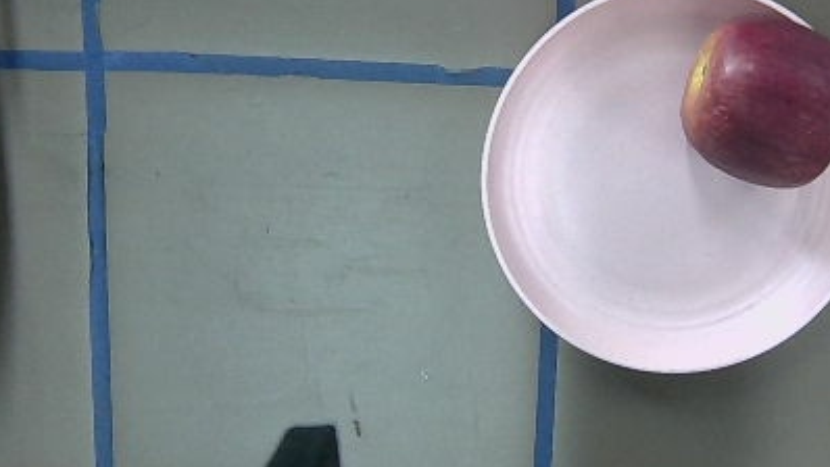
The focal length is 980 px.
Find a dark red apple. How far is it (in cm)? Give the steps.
Position in the image: (768, 96)
Edge pixels: (736, 177), (801, 25)
Span in pixels = sqrt((801 - 736)^2 + (177 - 25)^2) = 165 px
Physical span: about 7.4 cm
Distance = focal length * physical span / span in pixels = 980 * 7.4 / 165 = 44.0 cm
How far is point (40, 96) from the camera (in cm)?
49.7
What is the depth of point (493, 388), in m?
0.528
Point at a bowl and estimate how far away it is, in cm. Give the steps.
Position in the image: (662, 263)
Edge pixels: (557, 23), (795, 332)
Span in pixels = sqrt((795 - 557)^2 + (332 - 23)^2) = 390 px
Physical span: about 19.8 cm
Distance = focal length * physical span / span in pixels = 980 * 19.8 / 390 = 49.8 cm
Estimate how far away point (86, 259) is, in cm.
51.1
